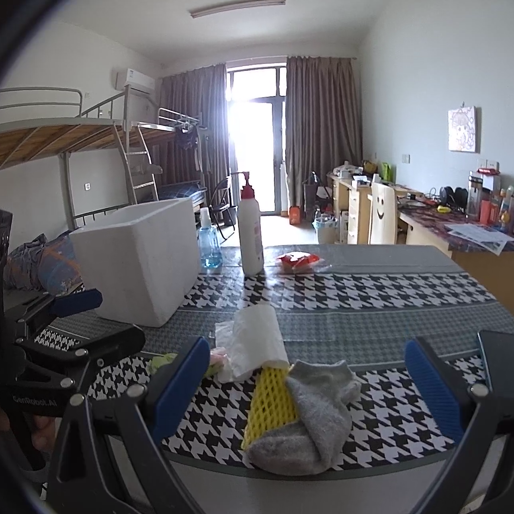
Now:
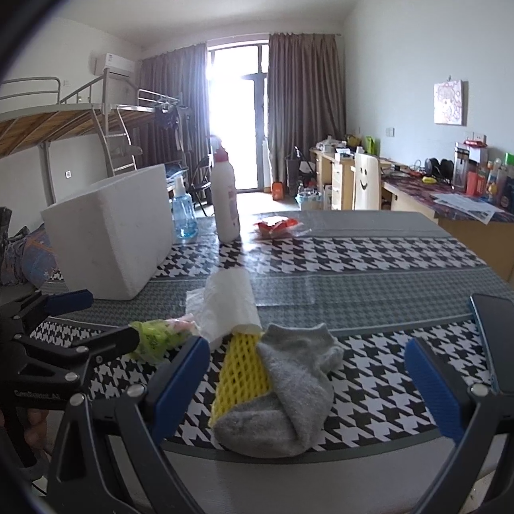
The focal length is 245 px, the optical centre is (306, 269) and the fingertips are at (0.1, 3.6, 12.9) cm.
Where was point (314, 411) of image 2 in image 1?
[335, 436]
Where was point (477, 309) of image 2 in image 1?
[483, 345]
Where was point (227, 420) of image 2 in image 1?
[262, 444]
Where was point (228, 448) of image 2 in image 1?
[260, 467]
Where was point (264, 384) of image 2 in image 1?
[292, 413]
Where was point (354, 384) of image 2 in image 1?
[369, 414]
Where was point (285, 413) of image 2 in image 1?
[311, 439]
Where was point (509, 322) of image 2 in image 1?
[511, 353]
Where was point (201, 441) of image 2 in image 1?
[233, 461]
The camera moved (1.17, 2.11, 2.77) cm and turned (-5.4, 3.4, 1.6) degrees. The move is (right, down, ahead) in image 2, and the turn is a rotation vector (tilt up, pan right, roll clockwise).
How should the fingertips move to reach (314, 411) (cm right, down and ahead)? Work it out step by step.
Match in image 1: (335, 436)
Lens distortion: too large to triangulate
Depth by eye ~ 15.3 cm
Right of the camera ~ 0.5 cm
Down from the camera ~ 10.1 cm
From the fingertips = (right, down, depth) - fingertips = (0.5, 10.1, 15.3) - (0.1, 3.6, 12.9) = (0.4, 6.5, 2.4) cm
Between the fingers? no
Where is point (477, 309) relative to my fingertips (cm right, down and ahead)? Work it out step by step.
Match in image 1: (483, 345)
Lens distortion: too large to triangulate
Depth by eye ~ 24.1 cm
Right of the camera ~ 20.8 cm
Down from the camera ~ 4.9 cm
From the fingertips = (right, down, depth) - fingertips = (20.8, 4.9, 24.1) - (0.1, 3.6, 12.9) = (20.7, 1.3, 11.2) cm
Between the fingers? no
